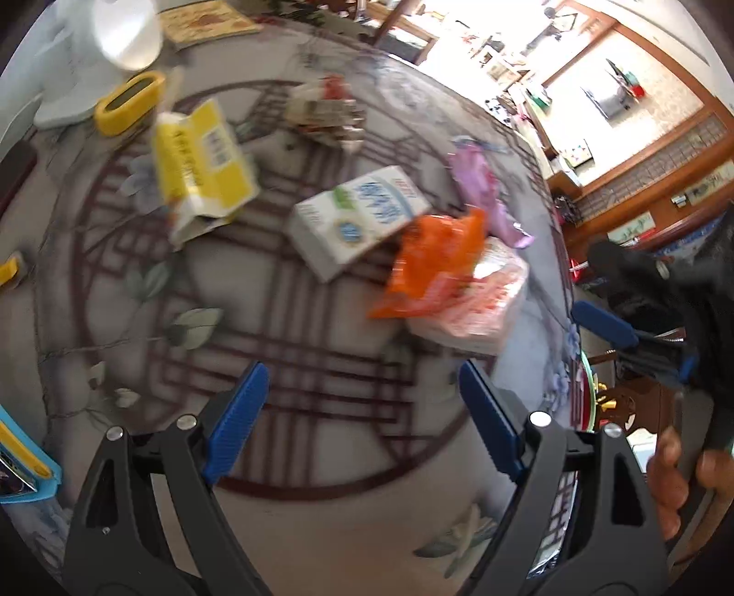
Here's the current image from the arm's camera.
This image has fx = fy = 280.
What's the distance from my viewpoint to the surface at (258, 333)? Use cm. Answer in JSON.
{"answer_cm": 18.4}
Depth estimate for the surface at (298, 52), please. Use cm. Answer in JSON.
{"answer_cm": 31.1}
What depth does the camera see the surface at (347, 498) at? Use cm. Answer in JSON.
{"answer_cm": 16.8}
Tell me the distance from the viewpoint to the surface at (286, 218). Use cm. Answer in JSON.
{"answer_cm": 22.0}
The surface at (258, 333) from the surface at (552, 436), distance? Use cm. Answer in JSON.
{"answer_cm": 17.8}
how about the surface at (302, 385), is it farther than 40cm from the camera
Answer in JSON.
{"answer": false}
The surface at (552, 436) or the surface at (468, 496): which one is farther away from the camera? Answer in JSON.
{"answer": "surface at (468, 496)"}
Give me the direct distance from the surface at (298, 52) to the surface at (347, 498). Use cm. Answer in JSON.
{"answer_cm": 54.7}
